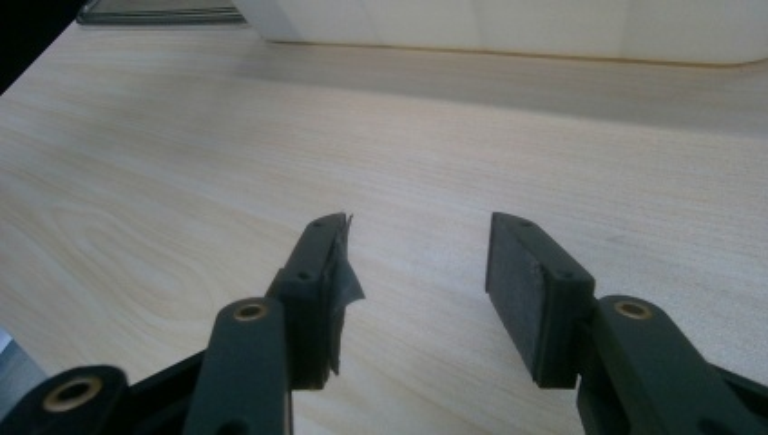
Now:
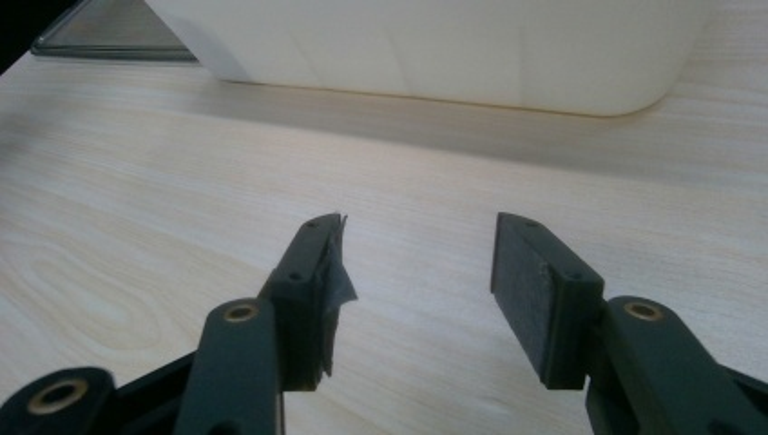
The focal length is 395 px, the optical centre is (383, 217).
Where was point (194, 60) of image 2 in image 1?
[242, 21]
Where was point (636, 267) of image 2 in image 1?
out of view
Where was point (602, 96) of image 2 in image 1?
[731, 39]
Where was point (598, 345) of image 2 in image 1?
on the gripper
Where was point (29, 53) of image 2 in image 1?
[75, 22]
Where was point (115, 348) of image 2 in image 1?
[167, 318]
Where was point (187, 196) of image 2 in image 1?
[236, 163]
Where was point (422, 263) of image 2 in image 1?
hidden
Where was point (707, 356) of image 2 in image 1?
on the gripper
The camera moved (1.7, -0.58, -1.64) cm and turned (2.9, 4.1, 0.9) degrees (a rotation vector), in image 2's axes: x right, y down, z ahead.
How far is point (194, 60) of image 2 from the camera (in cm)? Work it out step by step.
In image 1: (242, 21)
Lens distortion: small
Corrected for the turn = (242, 21) rotated by (-2.9, -4.1, -0.9) degrees = (210, 43)
Shift in y = 43 - 60 = -17 px
Pixels from centre = 43 - 217 = -174 px
Depth = (focal length * move down - pixels from centre * move ahead) / shift = (395 * (-0.58) - (-174) * (-1.64)) / (-17) = (-229.1 - 285.36) / (-17) = -514.46 / (-17) = 30.3 cm
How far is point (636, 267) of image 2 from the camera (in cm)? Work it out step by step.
In image 1: out of view, so can't triangulate
Depth ≈ 13.9 cm
